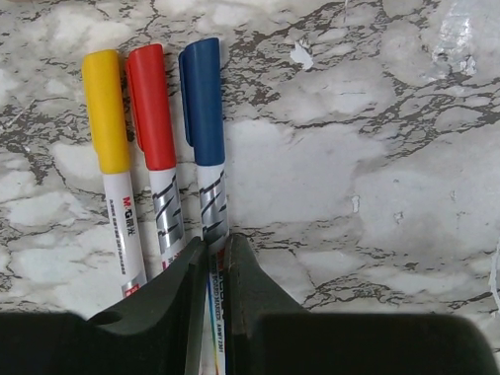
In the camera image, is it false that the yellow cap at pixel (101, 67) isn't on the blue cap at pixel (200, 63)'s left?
yes

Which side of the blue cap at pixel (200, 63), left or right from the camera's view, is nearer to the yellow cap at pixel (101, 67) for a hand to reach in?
left

